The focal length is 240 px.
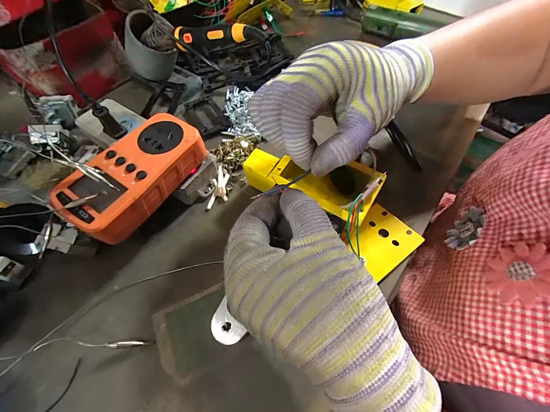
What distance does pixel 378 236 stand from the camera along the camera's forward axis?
0.24 metres

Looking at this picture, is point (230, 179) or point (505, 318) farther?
point (230, 179)

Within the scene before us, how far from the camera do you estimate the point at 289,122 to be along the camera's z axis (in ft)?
0.51

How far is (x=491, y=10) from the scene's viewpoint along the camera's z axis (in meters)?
0.24

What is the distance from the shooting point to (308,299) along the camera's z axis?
116 mm

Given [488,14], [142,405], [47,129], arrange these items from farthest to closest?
[47,129] > [488,14] > [142,405]

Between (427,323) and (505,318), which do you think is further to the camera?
(427,323)

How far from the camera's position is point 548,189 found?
141 mm

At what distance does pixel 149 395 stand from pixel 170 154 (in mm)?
193

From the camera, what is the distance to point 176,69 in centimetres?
37.9

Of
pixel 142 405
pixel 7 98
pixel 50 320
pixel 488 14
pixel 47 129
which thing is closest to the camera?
pixel 142 405

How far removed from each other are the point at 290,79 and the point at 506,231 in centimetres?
18.2

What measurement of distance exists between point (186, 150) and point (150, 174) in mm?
39

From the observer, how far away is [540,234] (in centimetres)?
14.9

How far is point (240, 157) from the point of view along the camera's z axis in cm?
29.6

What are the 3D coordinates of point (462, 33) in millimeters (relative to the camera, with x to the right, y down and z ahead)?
(178, -163, 229)

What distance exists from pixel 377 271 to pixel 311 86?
17.0 cm

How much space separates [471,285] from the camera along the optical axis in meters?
0.17

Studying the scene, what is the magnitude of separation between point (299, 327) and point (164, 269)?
16.5cm

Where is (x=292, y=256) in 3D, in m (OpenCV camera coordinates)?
(0.009, 0.028, 0.133)

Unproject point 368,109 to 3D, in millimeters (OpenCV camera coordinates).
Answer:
(66, -68, 171)

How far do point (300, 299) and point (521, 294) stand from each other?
0.424 ft

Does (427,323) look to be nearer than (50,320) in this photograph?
Yes
